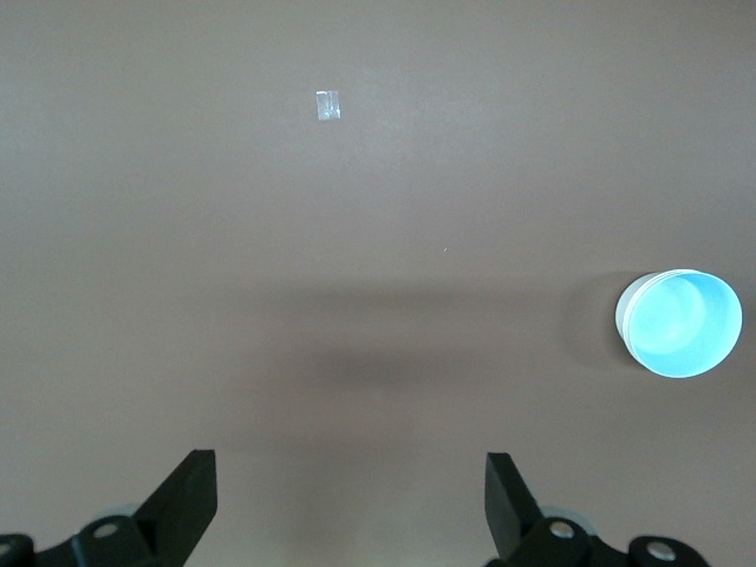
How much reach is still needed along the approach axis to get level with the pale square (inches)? 14.4 in
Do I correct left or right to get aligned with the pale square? Left
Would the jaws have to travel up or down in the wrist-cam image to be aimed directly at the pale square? Up
